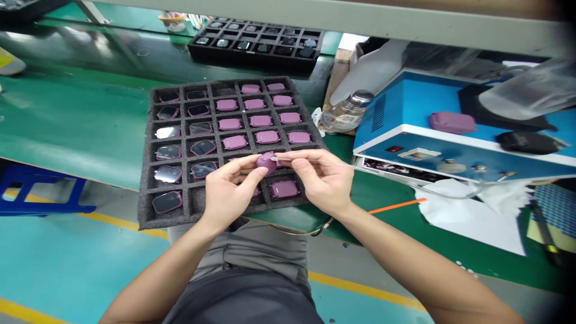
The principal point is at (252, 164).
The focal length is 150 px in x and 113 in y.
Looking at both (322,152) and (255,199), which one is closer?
(322,152)

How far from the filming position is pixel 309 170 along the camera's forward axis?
0.192 metres

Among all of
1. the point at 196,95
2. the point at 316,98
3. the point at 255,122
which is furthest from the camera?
the point at 316,98

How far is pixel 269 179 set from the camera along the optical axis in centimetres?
28.1

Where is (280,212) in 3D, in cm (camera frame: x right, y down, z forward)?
(5.5, 12.7, 29.0)

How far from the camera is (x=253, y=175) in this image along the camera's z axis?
20.9cm

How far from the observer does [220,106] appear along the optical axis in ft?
1.147

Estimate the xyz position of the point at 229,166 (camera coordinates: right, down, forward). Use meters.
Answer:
(-0.032, 0.004, 0.200)

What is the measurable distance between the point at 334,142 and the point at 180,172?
35.3cm

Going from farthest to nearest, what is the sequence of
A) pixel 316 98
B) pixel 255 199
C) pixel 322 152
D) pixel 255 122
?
pixel 316 98, pixel 255 122, pixel 255 199, pixel 322 152

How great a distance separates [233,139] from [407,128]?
0.277 metres

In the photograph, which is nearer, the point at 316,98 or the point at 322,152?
the point at 322,152

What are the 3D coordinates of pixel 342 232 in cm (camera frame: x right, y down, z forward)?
(16.8, 16.9, 27.1)

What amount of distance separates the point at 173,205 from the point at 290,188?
0.208 m

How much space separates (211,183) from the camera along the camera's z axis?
19.3cm

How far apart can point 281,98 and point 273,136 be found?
0.146 m

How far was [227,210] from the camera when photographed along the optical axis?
0.184m

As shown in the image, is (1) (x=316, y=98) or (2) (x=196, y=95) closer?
(2) (x=196, y=95)

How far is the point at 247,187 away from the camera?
19.9cm

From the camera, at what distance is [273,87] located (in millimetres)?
377

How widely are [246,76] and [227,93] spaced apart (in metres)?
0.184

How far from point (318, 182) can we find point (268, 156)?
0.084m

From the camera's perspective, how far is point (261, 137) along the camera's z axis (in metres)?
0.310
